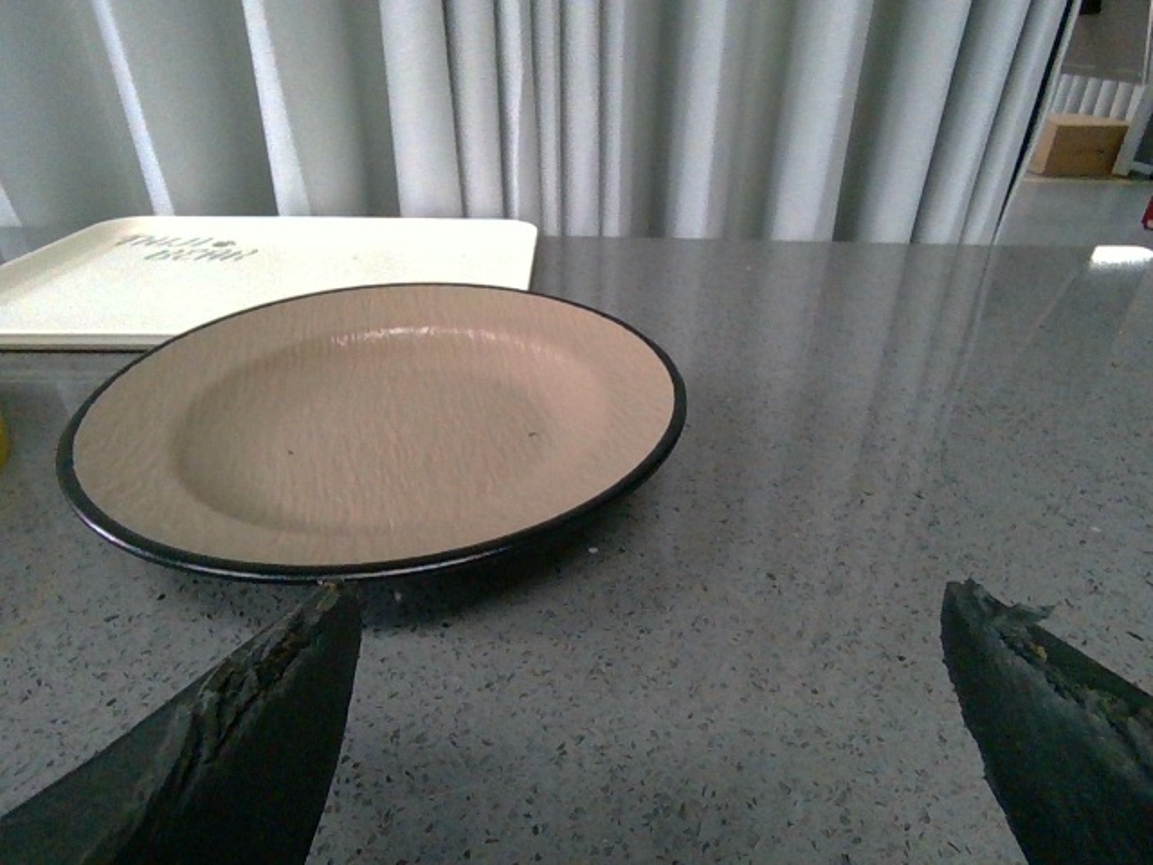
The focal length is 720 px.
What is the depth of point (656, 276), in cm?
57.1
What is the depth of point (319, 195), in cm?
65.9
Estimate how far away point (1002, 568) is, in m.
0.266
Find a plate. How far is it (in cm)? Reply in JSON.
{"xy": [108, 496], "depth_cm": 21.7}
